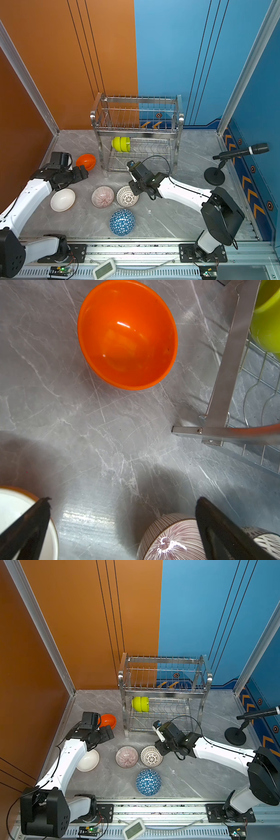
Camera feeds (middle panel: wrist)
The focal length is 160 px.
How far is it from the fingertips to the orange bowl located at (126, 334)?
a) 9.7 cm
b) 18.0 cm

b) 18.0 cm

